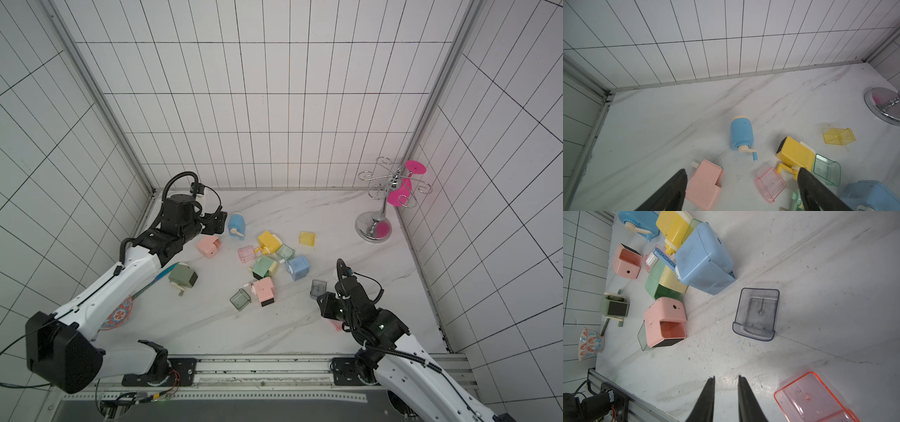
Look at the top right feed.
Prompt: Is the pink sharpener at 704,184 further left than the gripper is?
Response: Yes

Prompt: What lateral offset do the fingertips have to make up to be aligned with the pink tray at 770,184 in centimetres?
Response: 7.4 right

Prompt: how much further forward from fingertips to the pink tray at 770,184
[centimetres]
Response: 10.5

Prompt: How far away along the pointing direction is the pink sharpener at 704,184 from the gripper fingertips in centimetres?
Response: 8.8

